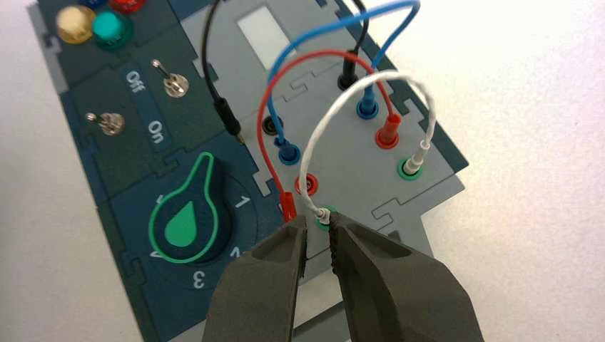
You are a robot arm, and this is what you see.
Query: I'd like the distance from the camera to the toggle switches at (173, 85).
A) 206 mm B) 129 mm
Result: A) 206 mm
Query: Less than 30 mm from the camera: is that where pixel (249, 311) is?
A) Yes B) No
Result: B) No
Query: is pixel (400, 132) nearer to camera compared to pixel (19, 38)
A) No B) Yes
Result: B) Yes
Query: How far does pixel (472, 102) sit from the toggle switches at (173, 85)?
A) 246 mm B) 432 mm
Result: A) 246 mm
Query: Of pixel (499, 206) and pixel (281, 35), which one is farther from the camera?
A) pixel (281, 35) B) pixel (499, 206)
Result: B) pixel (499, 206)
